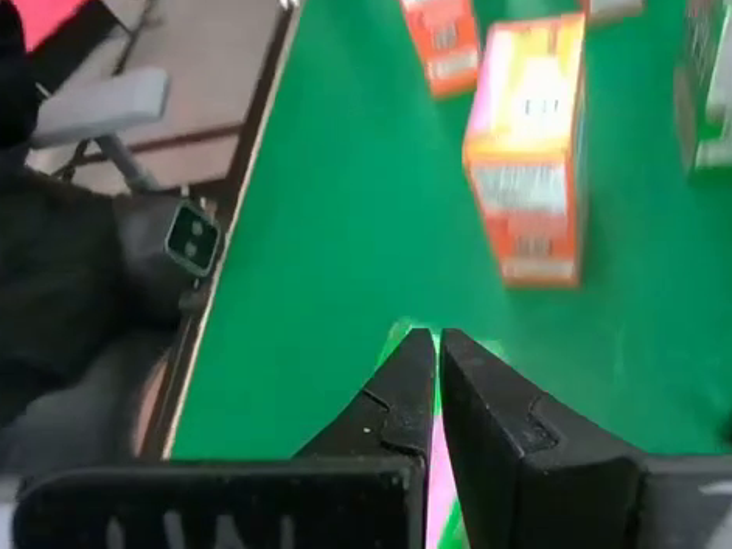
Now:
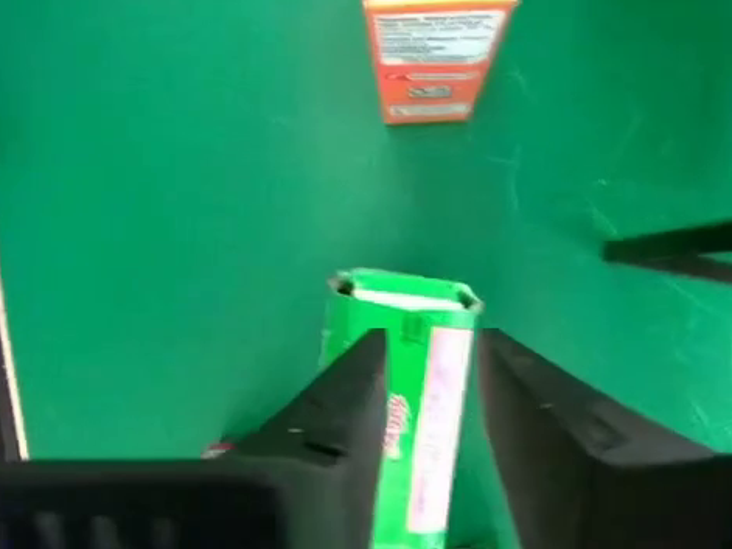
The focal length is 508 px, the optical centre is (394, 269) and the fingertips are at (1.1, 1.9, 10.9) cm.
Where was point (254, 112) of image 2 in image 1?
[405, 264]
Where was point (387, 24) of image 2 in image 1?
[482, 170]
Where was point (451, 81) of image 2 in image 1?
[545, 233]
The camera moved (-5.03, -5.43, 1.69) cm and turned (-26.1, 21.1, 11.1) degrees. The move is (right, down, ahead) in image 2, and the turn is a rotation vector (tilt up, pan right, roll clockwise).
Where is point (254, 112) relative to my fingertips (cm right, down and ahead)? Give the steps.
Match in image 1: (405, 264)
Lens distortion: small
Without the rotation = (405, 264) rotated by (26.1, -21.1, -11.1) degrees = (170, 22)
Disparity in y = 22 − 112 = -90 px
Pixels from centre = 22 − 269 = -247 px
Depth = (focal length × move down − pixels from centre × move ahead) / disparity = (508 × (-5.43) − (-247) × 1.69) / (-90) = (-2758.44 − (-417.43)) / (-90) = -2341.01 / (-90) = 26.0 cm
Right of the camera = (x − centre x) × depth / focal length = (254 − 394) × 26.0 / 508 = -7.2 cm
Down from the camera = (y − centre y) × depth / focal length = (112 − 269) × 26.0 / 508 = -8.0 cm
Offset = (right, down, depth) − fingertips = (-7.2, -8.0, 26.0) − (1.1, 1.9, 10.9) = (-8.3, -9.9, 15.1) cm
Would the fingertips close on that exact spot? no
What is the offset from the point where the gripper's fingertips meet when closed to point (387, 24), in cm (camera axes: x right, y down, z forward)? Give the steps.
Match in image 1: (482, 170)
Lens distortion: small
Without the rotation = (482, 170) rotated by (26.1, -21.1, -11.1) degrees = (235, -120)
Disparity in x = 235 − 387 = -152 px
Pixels from centre = 235 − 394 = -159 px
Depth = (focal length × move right − pixels from centre × move ahead) / disparity = (508 × (-5.03) − (-159) × 1.69) / (-152) = (-2555.24 − (-268.71)) / (-152) = -2286.53 / (-152) = 15.0 cm
Right of the camera = (x − centre x) × depth / focal length = (387 − 394) × 15.0 / 508 = -0.2 cm
Down from the camera = (y − centre y) × depth / focal length = (24 − 269) × 15.0 / 508 = -7.2 cm
Offset = (right, down, depth) − fingertips = (-0.2, -7.2, 15.0) − (1.1, 1.9, 10.9) = (-1.3, -9.1, 4.1) cm
Would the fingertips close on that exact spot? no
